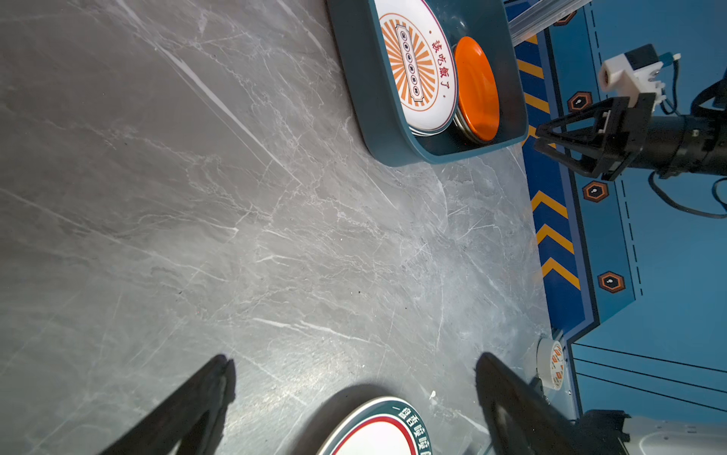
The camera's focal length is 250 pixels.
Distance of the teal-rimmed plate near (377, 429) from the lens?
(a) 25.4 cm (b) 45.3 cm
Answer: a
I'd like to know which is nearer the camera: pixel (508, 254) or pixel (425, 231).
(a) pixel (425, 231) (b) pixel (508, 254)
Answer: a
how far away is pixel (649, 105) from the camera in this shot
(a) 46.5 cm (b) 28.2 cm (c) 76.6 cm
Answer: b
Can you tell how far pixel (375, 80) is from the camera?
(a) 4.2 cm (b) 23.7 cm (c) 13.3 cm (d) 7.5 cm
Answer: b
